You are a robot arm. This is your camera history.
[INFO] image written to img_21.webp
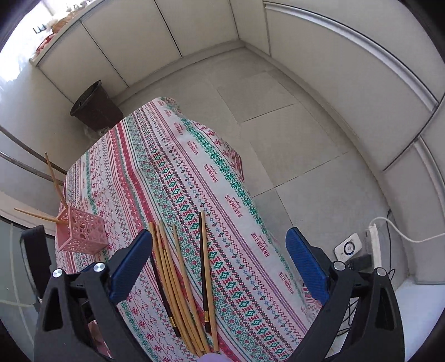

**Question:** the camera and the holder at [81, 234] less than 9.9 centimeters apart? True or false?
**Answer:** False

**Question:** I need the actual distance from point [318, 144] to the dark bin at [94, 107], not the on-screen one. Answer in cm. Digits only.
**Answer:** 105.0

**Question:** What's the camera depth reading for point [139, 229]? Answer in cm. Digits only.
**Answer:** 27.9

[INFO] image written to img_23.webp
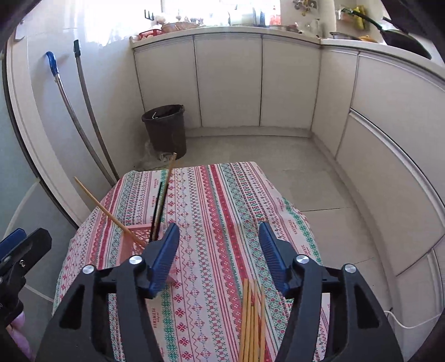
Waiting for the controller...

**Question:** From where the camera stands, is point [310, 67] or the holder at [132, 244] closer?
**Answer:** holder at [132, 244]

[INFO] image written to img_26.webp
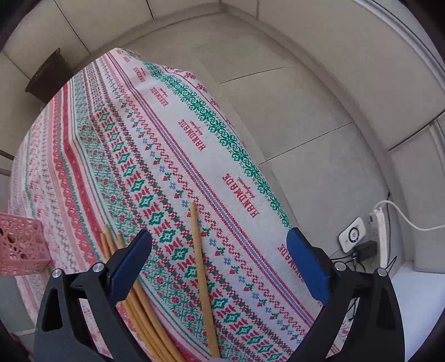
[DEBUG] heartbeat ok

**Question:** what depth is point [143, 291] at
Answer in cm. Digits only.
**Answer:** 11.9

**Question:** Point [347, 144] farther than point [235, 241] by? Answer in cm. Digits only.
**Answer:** 27.2

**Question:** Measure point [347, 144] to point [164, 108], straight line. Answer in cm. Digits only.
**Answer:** 50.0

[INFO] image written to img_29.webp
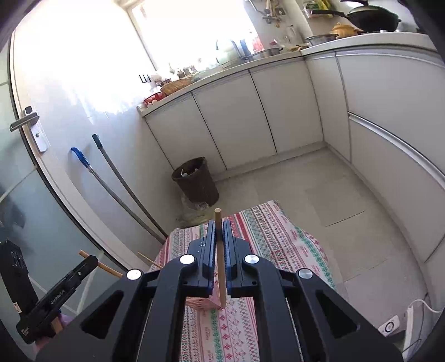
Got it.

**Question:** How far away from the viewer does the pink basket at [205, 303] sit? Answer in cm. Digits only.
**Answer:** 33.9

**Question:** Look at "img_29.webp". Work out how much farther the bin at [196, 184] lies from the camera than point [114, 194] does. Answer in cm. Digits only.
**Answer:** 44.0

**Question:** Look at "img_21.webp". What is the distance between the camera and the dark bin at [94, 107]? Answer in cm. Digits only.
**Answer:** 65.9

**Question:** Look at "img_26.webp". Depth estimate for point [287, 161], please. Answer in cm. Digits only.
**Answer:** 39.9

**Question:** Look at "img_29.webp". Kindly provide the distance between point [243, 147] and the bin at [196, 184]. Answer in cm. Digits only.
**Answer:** 42.4

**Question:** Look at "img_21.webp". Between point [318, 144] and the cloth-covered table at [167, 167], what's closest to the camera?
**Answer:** cloth-covered table at [167, 167]

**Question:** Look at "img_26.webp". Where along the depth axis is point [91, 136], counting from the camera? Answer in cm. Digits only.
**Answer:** 15.7

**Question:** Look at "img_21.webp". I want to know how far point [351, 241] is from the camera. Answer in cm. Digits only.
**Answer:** 36.8

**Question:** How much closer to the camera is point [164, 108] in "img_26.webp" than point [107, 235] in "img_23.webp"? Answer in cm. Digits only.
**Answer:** 18.3

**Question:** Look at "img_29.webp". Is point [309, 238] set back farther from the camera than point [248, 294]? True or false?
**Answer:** True

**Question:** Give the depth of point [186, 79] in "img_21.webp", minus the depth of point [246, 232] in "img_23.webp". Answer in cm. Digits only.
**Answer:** 53.1

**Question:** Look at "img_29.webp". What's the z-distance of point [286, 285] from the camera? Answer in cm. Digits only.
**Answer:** 6.3

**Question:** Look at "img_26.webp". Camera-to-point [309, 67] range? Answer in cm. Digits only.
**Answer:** 46.8

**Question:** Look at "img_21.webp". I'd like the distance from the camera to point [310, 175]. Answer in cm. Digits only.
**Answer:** 49.3

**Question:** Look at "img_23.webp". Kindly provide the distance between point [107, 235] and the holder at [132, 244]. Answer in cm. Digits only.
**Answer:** 15.8

